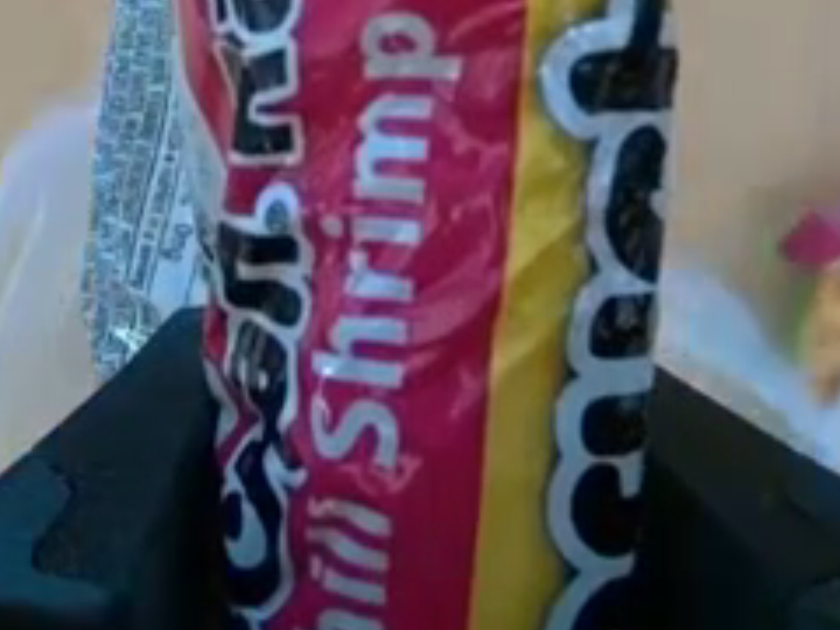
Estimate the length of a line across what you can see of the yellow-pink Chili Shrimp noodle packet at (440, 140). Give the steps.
True size: about 2.7 cm
Edge pixels: (204, 153), (669, 129)
Size in the image = sqrt((669 - 204)^2 + (153 - 129)^2) = 466 px
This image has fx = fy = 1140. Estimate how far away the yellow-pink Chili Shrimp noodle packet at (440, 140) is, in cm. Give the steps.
Distance = focal length * true size / size in the image = 1140 * 2.7 / 466 = 6.6 cm
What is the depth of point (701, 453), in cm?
7.4
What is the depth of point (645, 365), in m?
0.066
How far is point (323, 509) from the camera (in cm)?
6.6
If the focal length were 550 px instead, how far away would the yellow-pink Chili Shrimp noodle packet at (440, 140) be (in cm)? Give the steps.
Distance = focal length * true size / size in the image = 550 * 2.7 / 466 = 3.2 cm
